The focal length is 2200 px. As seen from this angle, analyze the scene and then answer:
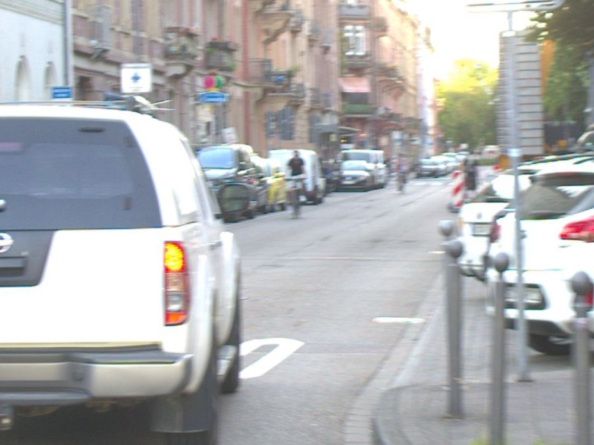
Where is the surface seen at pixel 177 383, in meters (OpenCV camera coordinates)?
(-0.52, 0.70, 9.63)

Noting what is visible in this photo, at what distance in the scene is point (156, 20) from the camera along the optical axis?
62.6m

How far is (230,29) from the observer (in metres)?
78.9

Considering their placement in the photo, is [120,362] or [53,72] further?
[53,72]

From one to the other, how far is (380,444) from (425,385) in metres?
3.13

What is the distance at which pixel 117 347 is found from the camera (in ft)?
31.8

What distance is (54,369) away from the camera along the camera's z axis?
32.0 feet

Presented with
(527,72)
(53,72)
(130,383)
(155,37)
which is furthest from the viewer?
(527,72)

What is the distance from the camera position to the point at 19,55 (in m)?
45.8

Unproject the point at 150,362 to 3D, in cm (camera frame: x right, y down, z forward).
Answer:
(-65, 62, 973)

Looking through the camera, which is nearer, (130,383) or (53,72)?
(130,383)

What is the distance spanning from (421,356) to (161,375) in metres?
8.27

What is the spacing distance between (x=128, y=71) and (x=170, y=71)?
1.70 meters

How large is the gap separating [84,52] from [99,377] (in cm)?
4322

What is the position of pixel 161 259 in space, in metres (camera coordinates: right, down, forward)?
(-0.60, 0.16, 9.69)

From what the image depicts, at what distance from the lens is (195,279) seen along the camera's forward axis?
9811 mm

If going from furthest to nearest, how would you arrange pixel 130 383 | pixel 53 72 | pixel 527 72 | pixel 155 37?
pixel 527 72 > pixel 155 37 > pixel 53 72 > pixel 130 383

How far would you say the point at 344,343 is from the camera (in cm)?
1881

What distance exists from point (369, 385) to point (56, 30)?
35.4 meters

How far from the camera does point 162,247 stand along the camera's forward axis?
9718 mm

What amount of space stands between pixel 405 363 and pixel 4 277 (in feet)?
25.2

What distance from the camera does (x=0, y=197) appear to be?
11.3 meters
